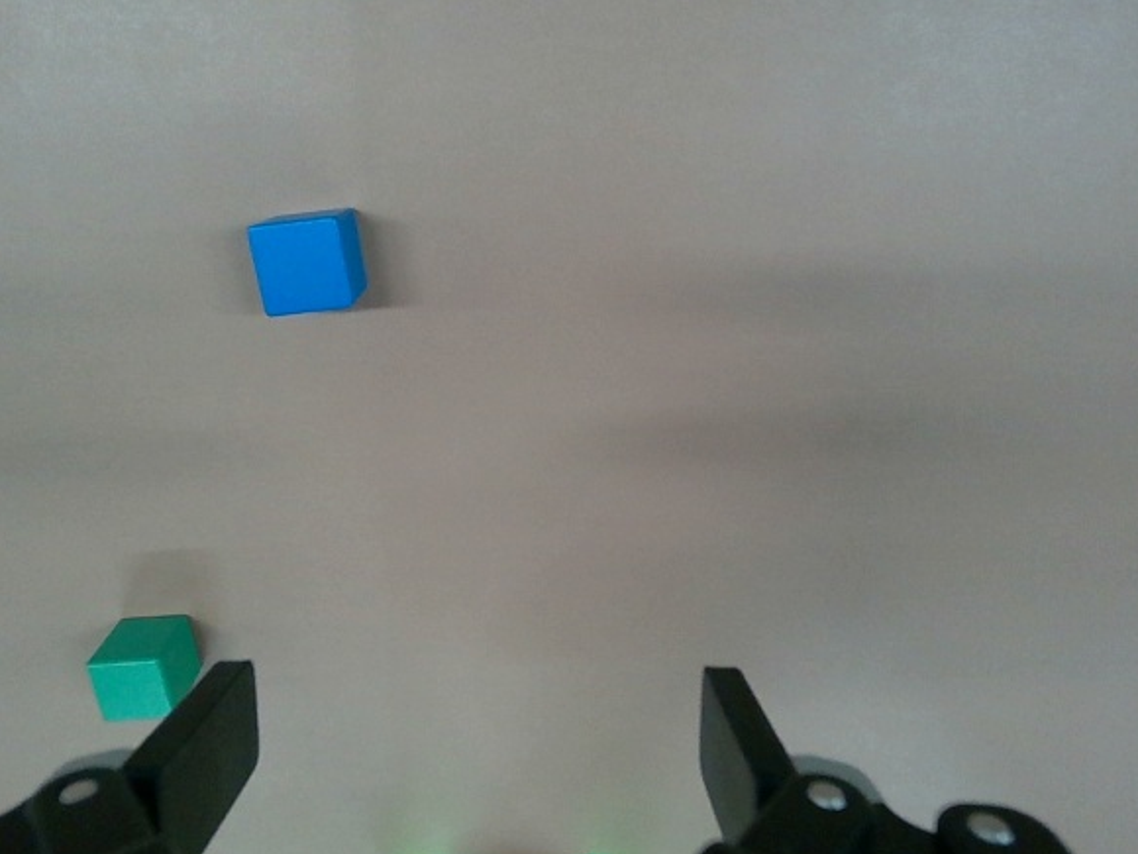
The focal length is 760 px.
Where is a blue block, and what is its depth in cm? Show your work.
Pixel: (307, 254)
Endpoints: (255, 271), (362, 255)
Size in the image = √((362 - 255)² + (271 - 255)²) = 108 px
True size ≈ 5.8 cm
Depth = focal length · true size / size in the image = 760 · 5.8 / 108 = 40.8 cm
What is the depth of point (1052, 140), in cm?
44.0
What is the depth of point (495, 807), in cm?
60.4
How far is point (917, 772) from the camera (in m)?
0.606
